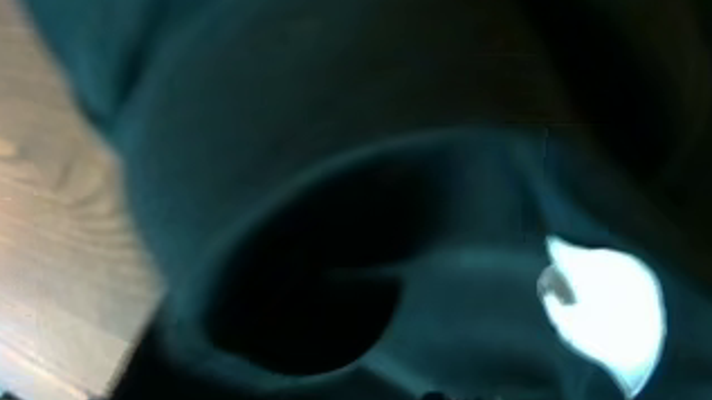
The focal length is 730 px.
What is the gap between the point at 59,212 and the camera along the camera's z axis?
0.391 m

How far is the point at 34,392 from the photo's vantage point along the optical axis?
1.912 ft

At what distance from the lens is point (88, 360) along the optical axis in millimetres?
476

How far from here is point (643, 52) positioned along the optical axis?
13.5 cm

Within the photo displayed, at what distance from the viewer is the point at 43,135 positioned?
0.359 meters

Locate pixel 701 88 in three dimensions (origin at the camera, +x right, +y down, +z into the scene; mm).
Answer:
(71, -23, 141)

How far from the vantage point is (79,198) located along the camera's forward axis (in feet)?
1.209

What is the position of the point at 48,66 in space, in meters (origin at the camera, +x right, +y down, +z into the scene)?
(-0.127, -0.057, 0.324)

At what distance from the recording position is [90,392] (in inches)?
19.78

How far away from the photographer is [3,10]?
32.4cm

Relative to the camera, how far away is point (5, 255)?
0.470 metres

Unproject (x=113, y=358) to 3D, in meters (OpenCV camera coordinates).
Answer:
(-0.138, 0.091, 0.452)
